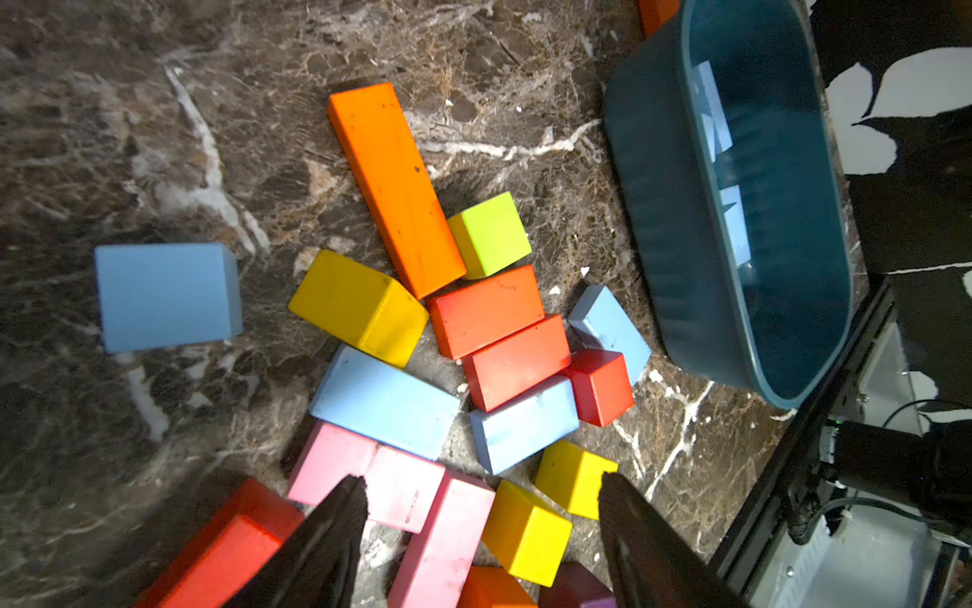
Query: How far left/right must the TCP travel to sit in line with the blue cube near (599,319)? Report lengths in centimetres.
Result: right: 7.4 cm
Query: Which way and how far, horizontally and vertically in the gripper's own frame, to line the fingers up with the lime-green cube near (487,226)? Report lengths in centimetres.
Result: right: 0.5 cm; up: 4.4 cm
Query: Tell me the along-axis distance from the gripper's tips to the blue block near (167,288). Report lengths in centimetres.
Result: around 3.2 cm
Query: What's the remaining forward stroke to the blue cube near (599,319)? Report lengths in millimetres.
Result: around 116 mm
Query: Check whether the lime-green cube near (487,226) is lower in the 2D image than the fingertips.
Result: no
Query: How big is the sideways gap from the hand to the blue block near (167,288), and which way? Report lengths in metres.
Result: left: 0.095 m
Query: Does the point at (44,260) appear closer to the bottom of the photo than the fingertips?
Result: no
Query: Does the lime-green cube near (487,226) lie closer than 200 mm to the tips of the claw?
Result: yes
